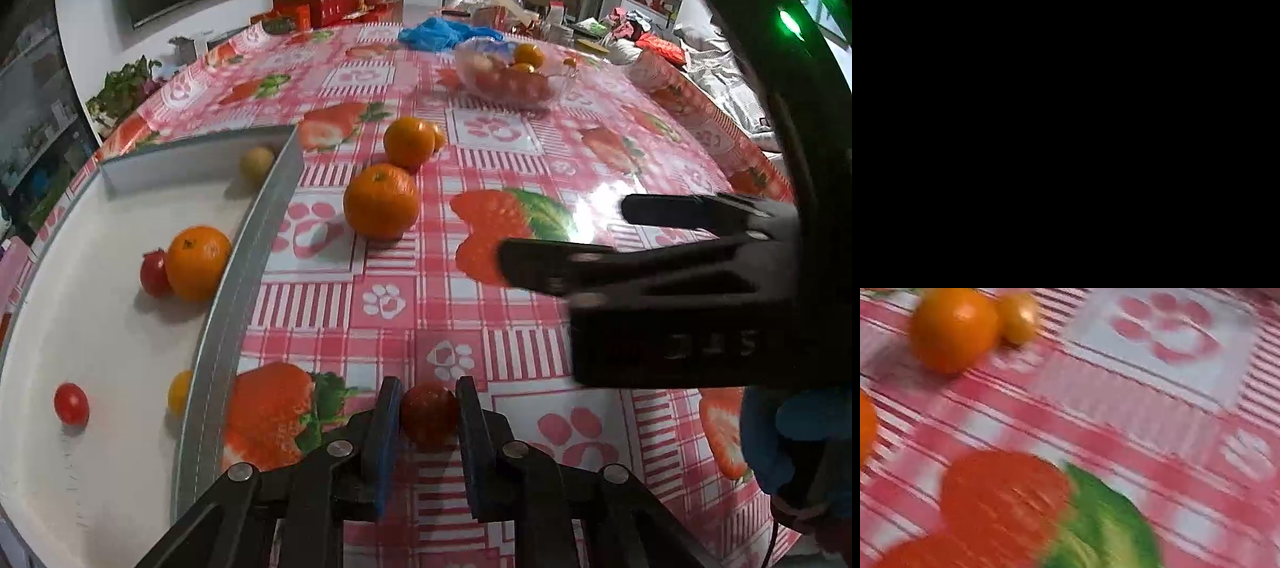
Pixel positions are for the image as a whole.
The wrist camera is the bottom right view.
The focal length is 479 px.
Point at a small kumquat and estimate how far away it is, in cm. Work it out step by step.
Position in the image: (1018, 317)
Edge pixels: (1015, 292), (1023, 346)
Span in pixels = √((1023 − 1015)² + (346 − 292)²) = 55 px
Actual span ≈ 2.2 cm
Distance from the camera = focal length × actual span / span in pixels = 479 × 2.2 / 55 = 19.2 cm
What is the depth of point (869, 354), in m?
0.198
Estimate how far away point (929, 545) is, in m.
0.148
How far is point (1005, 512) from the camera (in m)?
0.152
